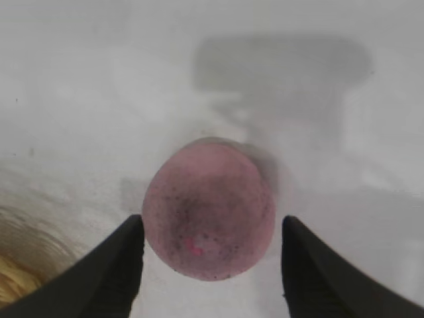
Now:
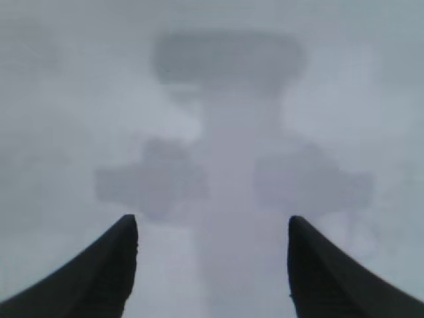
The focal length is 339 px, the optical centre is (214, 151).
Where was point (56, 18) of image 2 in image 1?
[272, 102]
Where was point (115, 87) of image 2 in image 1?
[320, 191]
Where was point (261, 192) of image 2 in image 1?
out of view
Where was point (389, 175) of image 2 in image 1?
out of view
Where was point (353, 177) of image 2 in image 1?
out of view
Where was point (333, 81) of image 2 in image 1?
out of view
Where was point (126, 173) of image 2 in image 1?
hidden
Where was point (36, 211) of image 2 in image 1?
[191, 298]
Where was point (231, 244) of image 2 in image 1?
out of view
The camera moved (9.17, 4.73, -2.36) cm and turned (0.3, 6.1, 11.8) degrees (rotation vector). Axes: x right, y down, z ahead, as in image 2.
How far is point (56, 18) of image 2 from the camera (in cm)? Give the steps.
Same point in image 1: (272, 102)
Lens distortion: small
Corrected for the turn = (272, 102) rotated by (-0.3, -6.1, -11.8) degrees = (225, 97)
Disparity in x = 225 - 56 = 169 px
Pixels from centre = 225 - 214 = 11 px
Depth = (focal length * move right - pixels from centre * move ahead) / disparity = (339 * 9.17 - 11 * (-2.36)) / 169 = (3108.63 - (-25.96)) / 169 = 3134.59 / 169 = 18.5 cm
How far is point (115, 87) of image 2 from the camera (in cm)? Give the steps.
Same point in image 1: (320, 191)
Lens distortion: small
Corrected for the turn = (320, 191) rotated by (-0.3, -6.1, -11.8) degrees = (288, 173)
Disparity in x = 288 - 115 = 173 px
Pixels from centre = 288 - 214 = 74 px
Depth = (focal length * move right - pixels from centre * move ahead) / disparity = (339 * 9.17 - 74 * (-2.36)) / 173 = (3108.63 - (-174.64)) / 173 = 3283.27 / 173 = 19.0 cm
